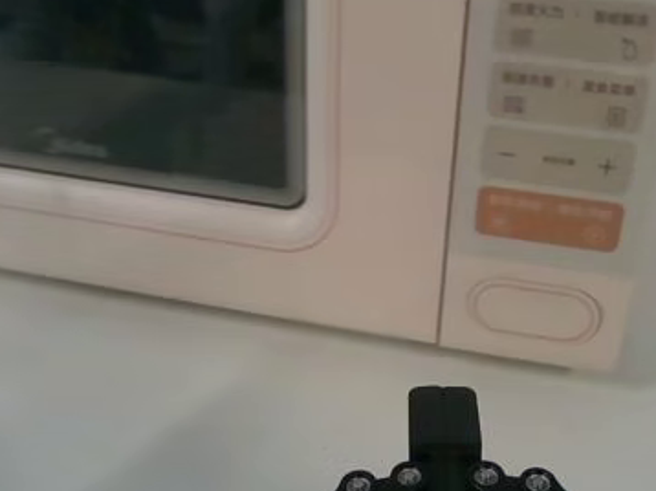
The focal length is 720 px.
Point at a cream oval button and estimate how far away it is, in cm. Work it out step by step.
Position in the image: (506, 306)
Edges: (469, 300), (599, 320)
Apparent span = sqrt((599 - 469)**2 + (320 - 300)**2) = 132 px
Actual span ~ 5.7 cm
Distance = focal length * actual span / apparent span = 720 * 5.7 / 132 = 31.1 cm
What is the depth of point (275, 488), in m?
0.27
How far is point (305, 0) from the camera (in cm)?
27.8
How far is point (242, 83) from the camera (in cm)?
30.1
